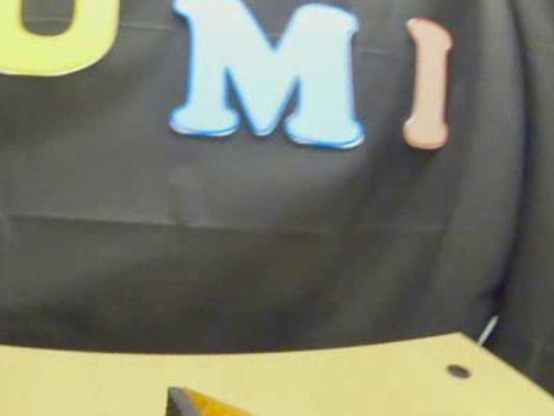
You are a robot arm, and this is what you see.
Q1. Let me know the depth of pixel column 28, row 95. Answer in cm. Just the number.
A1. 76.8

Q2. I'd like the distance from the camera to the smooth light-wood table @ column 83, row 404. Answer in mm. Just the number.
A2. 536

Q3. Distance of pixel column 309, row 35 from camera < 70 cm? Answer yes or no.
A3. no

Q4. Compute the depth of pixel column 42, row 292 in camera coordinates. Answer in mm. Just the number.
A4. 794

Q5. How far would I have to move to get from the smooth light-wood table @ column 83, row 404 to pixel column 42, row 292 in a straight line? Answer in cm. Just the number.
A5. 35.8

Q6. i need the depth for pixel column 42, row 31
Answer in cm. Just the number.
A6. 77.4

